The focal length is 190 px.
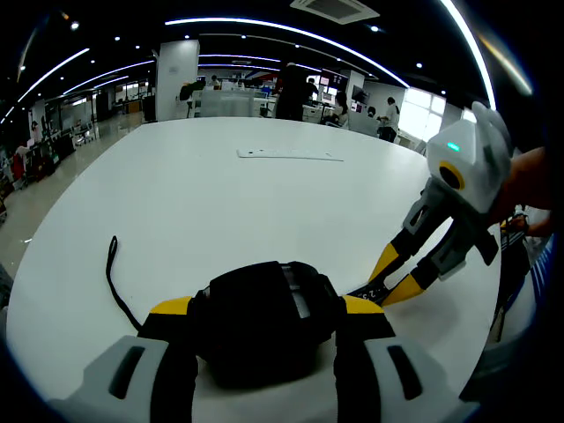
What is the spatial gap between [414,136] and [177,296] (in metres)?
6.712

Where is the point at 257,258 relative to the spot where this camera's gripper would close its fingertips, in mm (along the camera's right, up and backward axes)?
(-21, 14, -73)

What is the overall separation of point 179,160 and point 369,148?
79.4cm

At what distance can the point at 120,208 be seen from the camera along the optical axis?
20.9 cm

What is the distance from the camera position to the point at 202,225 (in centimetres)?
21.4

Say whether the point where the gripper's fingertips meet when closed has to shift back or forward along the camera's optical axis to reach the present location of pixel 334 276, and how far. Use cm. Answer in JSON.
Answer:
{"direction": "forward", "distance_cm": 6.7}

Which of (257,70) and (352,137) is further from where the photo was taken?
(257,70)

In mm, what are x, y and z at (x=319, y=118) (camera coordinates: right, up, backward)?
(867, 1888, -3209)

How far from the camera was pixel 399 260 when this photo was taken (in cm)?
15.5

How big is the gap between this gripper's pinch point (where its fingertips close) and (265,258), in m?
0.077

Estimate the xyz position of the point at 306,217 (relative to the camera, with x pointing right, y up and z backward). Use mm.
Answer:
(43, -3, -256)

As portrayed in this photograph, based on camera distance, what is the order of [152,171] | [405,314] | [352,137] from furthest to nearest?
[352,137] → [152,171] → [405,314]

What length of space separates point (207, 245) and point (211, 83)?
6.602m

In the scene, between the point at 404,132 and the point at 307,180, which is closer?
the point at 307,180

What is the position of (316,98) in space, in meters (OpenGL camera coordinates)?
(0.915, 2.563, -3.421)

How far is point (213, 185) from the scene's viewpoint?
28.9 cm

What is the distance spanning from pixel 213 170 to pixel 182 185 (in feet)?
0.241

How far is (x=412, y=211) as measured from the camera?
0.531 feet

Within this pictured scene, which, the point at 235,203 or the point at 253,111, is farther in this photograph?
the point at 253,111

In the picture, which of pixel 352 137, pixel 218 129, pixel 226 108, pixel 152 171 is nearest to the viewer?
pixel 152 171

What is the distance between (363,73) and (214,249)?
301.68 inches

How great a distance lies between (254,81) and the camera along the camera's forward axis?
4.774 m

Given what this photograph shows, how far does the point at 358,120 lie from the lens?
1.395 metres

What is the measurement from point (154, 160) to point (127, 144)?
252 millimetres

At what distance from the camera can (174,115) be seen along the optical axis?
4266 mm

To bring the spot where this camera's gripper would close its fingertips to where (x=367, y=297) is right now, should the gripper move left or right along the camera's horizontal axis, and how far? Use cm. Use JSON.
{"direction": "right", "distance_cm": 8.7}

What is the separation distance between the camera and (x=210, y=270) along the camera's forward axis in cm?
16.7
